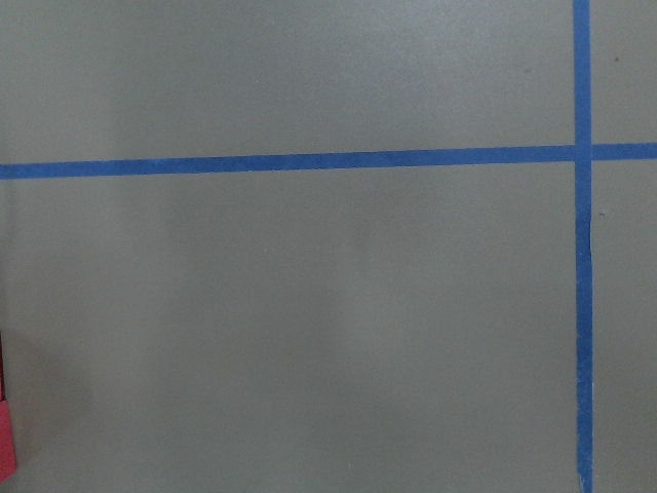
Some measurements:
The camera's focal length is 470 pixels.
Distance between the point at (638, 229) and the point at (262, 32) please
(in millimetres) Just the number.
266
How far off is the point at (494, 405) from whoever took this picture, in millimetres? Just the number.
300
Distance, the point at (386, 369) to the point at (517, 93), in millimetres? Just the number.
192
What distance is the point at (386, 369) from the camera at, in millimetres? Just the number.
303
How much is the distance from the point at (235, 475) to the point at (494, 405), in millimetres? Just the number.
174
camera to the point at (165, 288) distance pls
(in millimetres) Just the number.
311
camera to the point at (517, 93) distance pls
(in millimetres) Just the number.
295
